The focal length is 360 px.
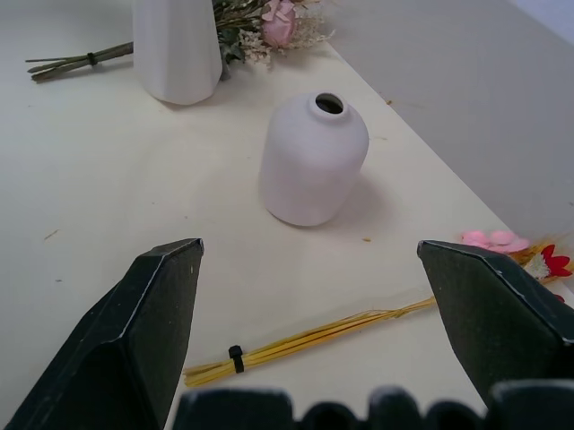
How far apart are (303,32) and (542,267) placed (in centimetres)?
35.4

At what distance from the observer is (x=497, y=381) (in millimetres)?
71

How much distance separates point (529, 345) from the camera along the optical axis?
2.46 inches

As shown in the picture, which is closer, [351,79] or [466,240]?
[466,240]

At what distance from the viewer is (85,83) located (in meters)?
0.336

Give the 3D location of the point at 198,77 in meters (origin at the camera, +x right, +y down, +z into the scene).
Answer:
(-0.074, -0.121, 0.310)

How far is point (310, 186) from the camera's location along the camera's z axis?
0.235 m

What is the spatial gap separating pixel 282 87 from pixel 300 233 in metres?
0.186

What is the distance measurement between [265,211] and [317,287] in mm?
75

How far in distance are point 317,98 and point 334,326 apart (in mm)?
158

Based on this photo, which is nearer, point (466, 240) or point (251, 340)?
point (251, 340)

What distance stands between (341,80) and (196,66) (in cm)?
18.8

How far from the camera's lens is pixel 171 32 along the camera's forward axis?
0.273m

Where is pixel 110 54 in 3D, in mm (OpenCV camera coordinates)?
(-168, -158, 343)

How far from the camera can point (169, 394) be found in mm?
74

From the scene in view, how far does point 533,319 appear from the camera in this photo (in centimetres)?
6.2

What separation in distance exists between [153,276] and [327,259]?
223 mm

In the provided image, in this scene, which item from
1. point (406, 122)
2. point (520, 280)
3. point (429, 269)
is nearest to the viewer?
point (520, 280)

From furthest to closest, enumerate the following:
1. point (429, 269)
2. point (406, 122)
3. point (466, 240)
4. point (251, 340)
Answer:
point (406, 122) > point (466, 240) > point (251, 340) > point (429, 269)

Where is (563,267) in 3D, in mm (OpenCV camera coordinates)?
(243, 46, 301)

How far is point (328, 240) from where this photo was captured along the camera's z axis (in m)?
0.293

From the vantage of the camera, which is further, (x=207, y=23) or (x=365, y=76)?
(x=365, y=76)

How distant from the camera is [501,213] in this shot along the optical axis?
0.351 meters
